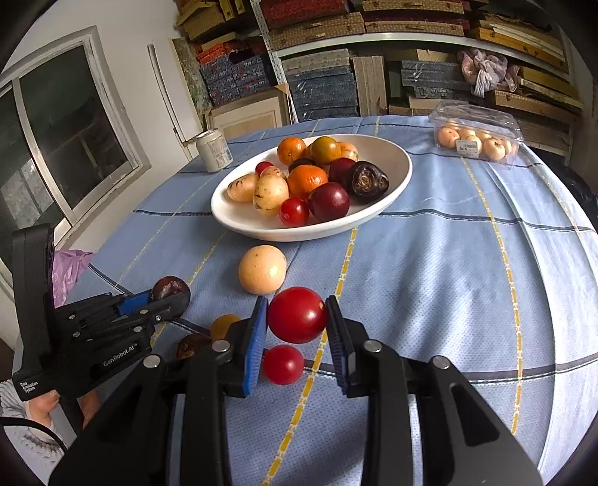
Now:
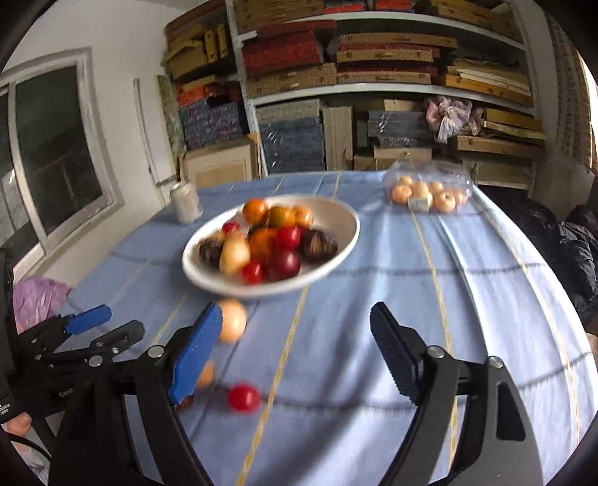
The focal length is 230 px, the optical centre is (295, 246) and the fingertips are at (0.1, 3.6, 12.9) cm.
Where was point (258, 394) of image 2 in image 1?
[301, 361]
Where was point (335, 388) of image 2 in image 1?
[395, 350]
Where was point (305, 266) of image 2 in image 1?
[353, 204]
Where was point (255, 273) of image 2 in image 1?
[296, 212]
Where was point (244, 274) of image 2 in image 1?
[283, 213]
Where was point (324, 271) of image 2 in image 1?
[376, 210]
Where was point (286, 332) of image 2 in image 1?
[335, 280]
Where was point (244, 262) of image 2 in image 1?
[282, 200]
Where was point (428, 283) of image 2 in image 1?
[488, 232]
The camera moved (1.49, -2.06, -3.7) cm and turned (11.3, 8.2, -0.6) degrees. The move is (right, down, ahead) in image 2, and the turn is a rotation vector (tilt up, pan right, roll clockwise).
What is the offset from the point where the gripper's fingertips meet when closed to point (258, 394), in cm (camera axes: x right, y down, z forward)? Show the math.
Match in image 1: (301, 361)
Lens distortion: too large to triangulate
Estimated depth ≈ 15.2 cm
Right of the camera ≈ -2.9 cm
Down from the camera ≈ 11.7 cm
Offset = (right, down, depth) - fingertips = (-2.9, 11.7, 15.2) - (0.1, 3.6, 12.9) = (-3.0, 8.1, 2.3) cm
Would the fingertips close on that exact spot? no
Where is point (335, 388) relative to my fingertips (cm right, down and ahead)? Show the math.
Match in image 1: (395, 350)
Lens distortion: too large to triangulate
Estimated depth ≈ 15.9 cm
Right of the camera ≈ 3.2 cm
Down from the camera ≈ 11.5 cm
Offset = (right, down, depth) - fingertips = (3.2, 11.5, 15.9) - (0.1, 3.6, 12.9) = (3.1, 7.9, 3.0) cm
Would the fingertips close on that exact spot? no
